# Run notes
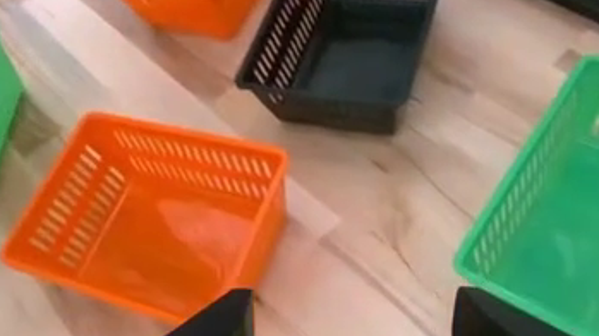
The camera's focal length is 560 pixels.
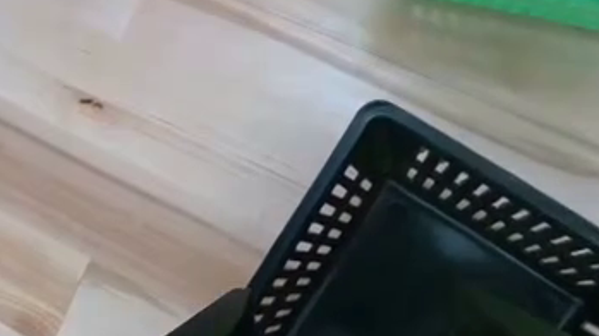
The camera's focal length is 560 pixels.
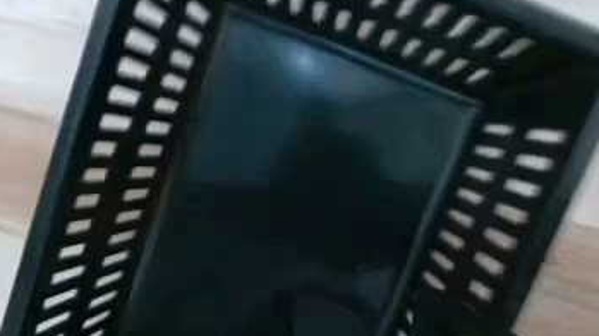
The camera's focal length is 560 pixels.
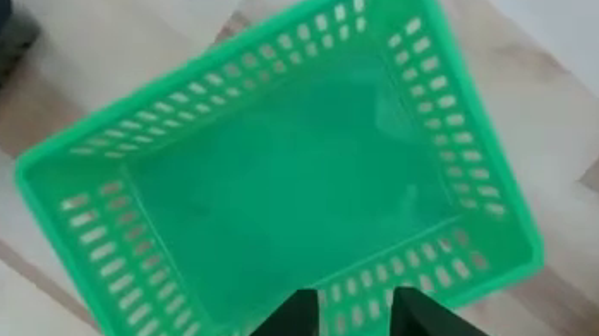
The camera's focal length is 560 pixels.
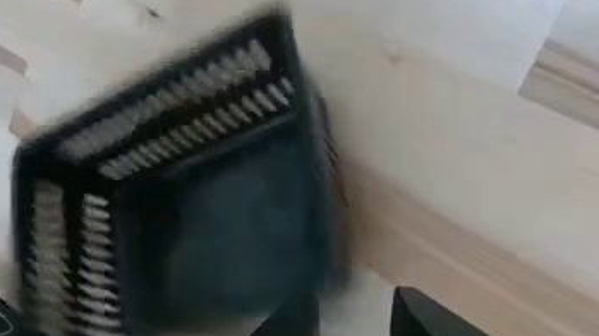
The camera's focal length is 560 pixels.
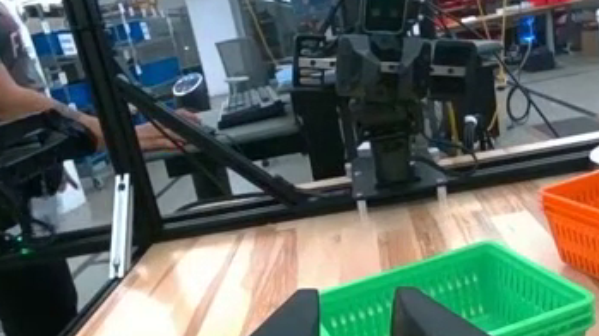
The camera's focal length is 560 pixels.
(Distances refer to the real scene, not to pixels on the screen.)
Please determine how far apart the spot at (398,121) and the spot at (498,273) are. 36.1 cm
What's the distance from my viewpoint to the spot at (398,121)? 73.6 cm
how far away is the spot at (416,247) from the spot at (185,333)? 26.4 cm
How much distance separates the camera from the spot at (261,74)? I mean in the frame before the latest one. 22.6 cm
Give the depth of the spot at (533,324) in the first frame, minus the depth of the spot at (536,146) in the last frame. -76.9 cm
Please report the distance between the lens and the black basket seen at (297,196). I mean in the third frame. 17.8 cm
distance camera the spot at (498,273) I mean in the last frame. 40.3 cm
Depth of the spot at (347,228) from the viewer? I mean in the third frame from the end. 24.8 cm
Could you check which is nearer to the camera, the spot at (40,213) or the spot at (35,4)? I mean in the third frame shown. the spot at (40,213)
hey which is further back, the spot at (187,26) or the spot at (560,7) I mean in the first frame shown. the spot at (187,26)
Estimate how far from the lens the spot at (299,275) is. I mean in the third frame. 17.9 cm
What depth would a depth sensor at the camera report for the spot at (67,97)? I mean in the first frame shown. 48.4 cm
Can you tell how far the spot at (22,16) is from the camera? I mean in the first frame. 56.8 cm
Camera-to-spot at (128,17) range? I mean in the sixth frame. 429.5 cm
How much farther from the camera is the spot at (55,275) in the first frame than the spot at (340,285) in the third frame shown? 13.9 cm
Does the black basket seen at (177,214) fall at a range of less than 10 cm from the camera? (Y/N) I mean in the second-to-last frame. N
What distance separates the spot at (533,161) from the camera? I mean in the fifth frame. 21.3 cm
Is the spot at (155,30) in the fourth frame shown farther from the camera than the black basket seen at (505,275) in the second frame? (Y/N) Y
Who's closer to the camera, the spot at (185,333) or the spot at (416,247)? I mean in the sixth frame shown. the spot at (185,333)
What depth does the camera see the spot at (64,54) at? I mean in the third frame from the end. 25.0 cm
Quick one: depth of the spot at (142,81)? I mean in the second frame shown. 23.5 cm
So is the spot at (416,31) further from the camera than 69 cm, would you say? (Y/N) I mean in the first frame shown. N
